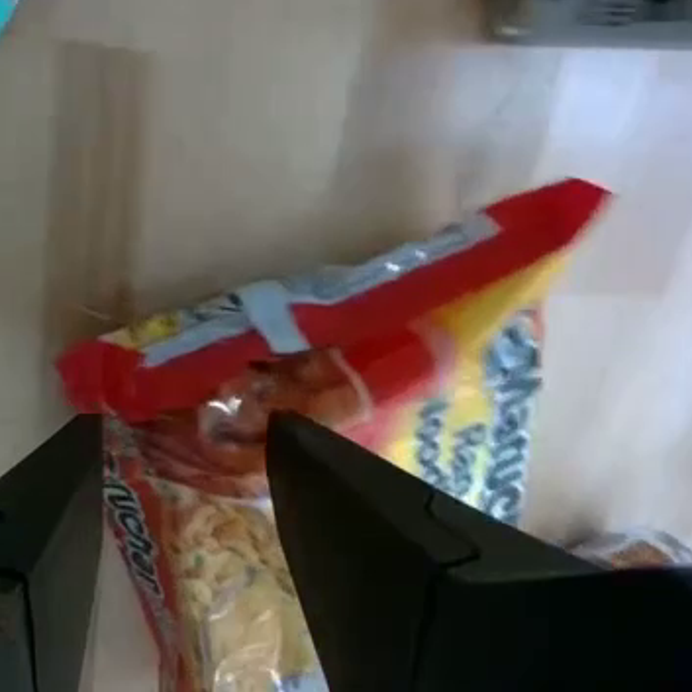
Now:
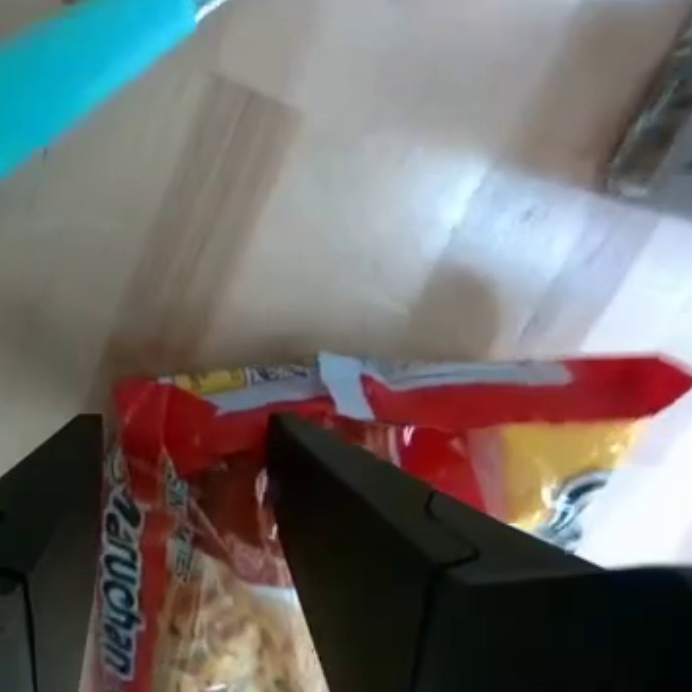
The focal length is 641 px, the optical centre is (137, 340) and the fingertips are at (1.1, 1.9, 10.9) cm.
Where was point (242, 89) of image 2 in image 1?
[91, 47]
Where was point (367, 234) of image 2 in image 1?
[258, 145]
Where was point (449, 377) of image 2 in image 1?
[377, 275]
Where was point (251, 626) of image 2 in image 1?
[239, 523]
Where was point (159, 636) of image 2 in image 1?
[168, 555]
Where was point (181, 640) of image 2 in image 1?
[181, 554]
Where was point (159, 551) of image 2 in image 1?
[145, 485]
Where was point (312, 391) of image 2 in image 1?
[246, 326]
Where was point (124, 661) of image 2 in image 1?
[153, 583]
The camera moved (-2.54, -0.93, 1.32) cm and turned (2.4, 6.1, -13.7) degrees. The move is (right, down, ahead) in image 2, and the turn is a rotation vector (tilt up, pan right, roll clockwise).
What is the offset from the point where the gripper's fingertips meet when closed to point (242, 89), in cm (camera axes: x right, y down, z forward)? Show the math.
Same point in image 1: (91, 47)
Lens distortion: small
Corrected for the turn = (91, 47) rotated by (-2.4, -6.1, 13.7) degrees = (91, 66)
Disparity in x = 91 − 242 = -151 px
Pixels from centre = 91 − 137 = -46 px
Depth = (focal length × move right − pixels from centre × move ahead) / disparity = (641 × (-2.54) − (-46) × 1.32) / (-151) = (-1628.14 − (-60.72)) / (-151) = -1567.42 / (-151) = 10.4 cm
Right of the camera = (x − centre x) × depth / focal length = (242 − 137) × 10.4 / 641 = 1.7 cm
Down from the camera = (y − centre y) × depth / focal length = (89 − 340) × 10.4 / 641 = -4.1 cm
Offset = (right, down, depth) − fingertips = (1.7, -4.1, 10.4) − (1.1, 1.9, 10.9) = (0.6, -6.0, -0.5) cm
If I closed now, would that point be between the fingertips? no
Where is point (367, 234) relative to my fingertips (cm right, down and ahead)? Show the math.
Same point in image 1: (258, 145)
Lens distortion: small
Corrected for the turn = (258, 145) rotated by (-2.4, -6.1, 13.7) degrees = (226, 202)
Disparity in x = 226 − 367 = -141 px
Pixels from centre = 226 − 137 = 89 px
Depth = (focal length × move right − pixels from centre × move ahead) / disparity = (641 × (-2.54) − 89 × 1.32) / (-141) = (-1628.14 − 117.48) / (-141) = -1745.62 / (-141) = 12.4 cm
Right of the camera = (x − centre x) × depth / focal length = (367 − 137) × 12.4 / 641 = 4.4 cm
Down from the camera = (y − centre y) × depth / focal length = (234 − 340) × 12.4 / 641 = -2.1 cm
Offset = (right, down, depth) − fingertips = (4.4, -2.1, 12.4) − (1.1, 1.9, 10.9) = (3.3, -4.0, 1.5) cm
If I closed now, would that point be between the fingertips? no
